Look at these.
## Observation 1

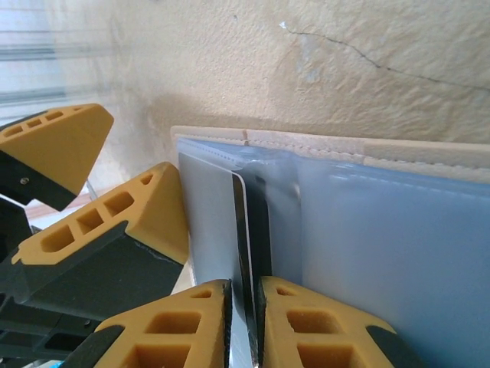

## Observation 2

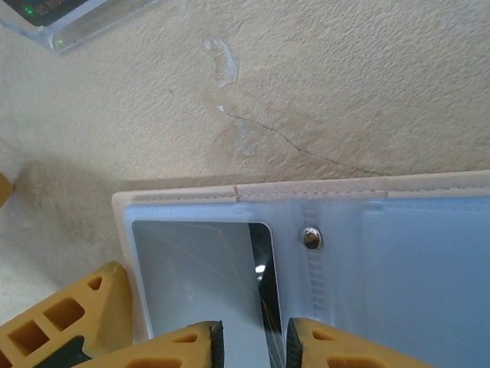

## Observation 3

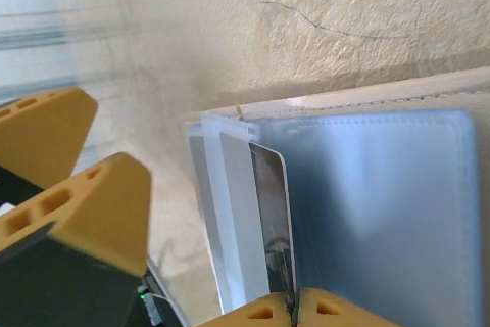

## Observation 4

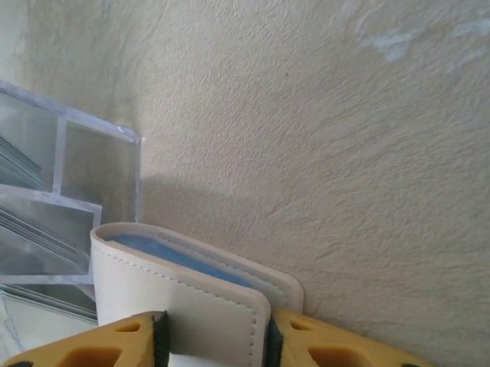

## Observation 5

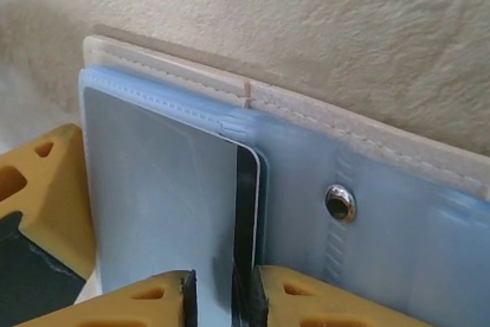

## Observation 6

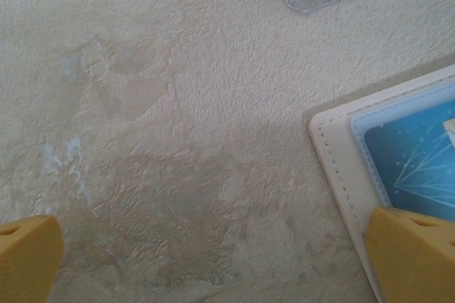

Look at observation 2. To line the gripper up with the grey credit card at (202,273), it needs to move two centimetres left.
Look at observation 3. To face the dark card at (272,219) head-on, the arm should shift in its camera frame up.
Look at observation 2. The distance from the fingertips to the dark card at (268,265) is two centimetres.
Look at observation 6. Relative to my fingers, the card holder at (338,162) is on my right.
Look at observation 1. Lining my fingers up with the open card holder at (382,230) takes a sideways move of three centimetres right.
